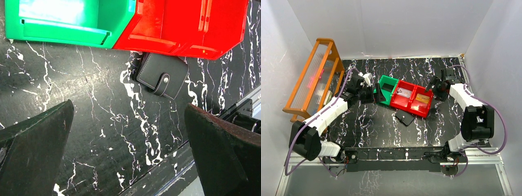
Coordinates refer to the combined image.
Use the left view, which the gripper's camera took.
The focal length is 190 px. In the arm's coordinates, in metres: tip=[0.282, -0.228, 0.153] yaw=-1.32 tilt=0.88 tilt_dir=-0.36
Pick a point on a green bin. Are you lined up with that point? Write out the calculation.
Green bin: at (62, 33)
Spot straight below the gripper: (72, 80)
Gap right in the picture ≈ -0.022 m
Gap up in the picture ≈ 0.060 m
Picture right, in the arm's axes = (cos(yaw), sin(yaw)) = (cos(-1.32), sin(-1.32)) = (0.248, -0.969)
Picture up, in the arm's axes = (-sin(yaw), cos(yaw)) = (0.969, 0.248)
Move = gap right × picture right + gap up × picture up = -0.022 × (0.248, -0.969) + 0.060 × (0.969, 0.248) = (0.053, 0.036) m
Goal = tip + move = (0.282, -0.228) + (0.053, 0.036) = (0.335, -0.192) m
Length of the move = √(0.053² + 0.036²) = 0.064 m
Lined up (within 0.02 m)? 0.064 ≥ 0.02, so no
